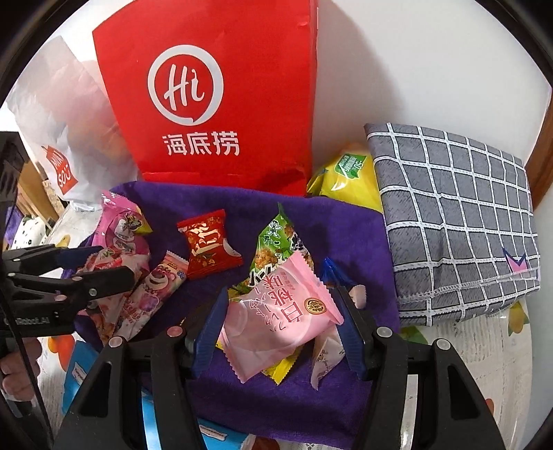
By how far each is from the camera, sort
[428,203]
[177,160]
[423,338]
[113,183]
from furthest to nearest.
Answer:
[113,183], [177,160], [428,203], [423,338]

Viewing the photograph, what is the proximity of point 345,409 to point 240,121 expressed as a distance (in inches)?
9.66

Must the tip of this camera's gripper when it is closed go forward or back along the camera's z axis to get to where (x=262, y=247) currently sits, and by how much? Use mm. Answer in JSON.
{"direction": "forward", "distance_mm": 28}

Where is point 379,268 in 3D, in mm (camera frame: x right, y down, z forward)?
(84, 28, 169)

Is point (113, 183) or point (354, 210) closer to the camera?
point (354, 210)

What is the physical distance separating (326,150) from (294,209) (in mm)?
133

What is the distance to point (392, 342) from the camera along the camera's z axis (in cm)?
6.6

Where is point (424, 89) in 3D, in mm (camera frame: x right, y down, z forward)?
(192, -195, 185)

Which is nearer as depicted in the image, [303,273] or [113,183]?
[303,273]

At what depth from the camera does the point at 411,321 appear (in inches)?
5.77

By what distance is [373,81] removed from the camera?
201 millimetres

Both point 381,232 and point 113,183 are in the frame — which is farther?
point 113,183

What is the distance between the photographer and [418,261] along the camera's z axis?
0.521ft

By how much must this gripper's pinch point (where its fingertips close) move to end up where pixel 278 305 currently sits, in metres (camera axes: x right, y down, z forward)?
(-0.003, 0.000, -0.021)

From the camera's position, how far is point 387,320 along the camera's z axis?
0.138 m

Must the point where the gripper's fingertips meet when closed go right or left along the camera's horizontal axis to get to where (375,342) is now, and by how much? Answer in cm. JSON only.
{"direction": "right", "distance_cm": 3.5}

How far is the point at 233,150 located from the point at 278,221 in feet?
0.298

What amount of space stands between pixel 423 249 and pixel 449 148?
0.157 meters

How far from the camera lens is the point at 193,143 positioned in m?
0.192

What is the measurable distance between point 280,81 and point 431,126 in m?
0.238

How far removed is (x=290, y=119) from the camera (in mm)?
162

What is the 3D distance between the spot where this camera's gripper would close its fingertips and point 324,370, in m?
0.070

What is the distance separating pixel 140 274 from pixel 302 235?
0.553ft

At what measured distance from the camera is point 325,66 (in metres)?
0.198

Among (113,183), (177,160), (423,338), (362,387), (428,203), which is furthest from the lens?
(113,183)

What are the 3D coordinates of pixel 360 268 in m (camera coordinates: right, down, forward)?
(0.069, 0.029, 0.178)

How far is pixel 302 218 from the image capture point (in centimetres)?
21.9
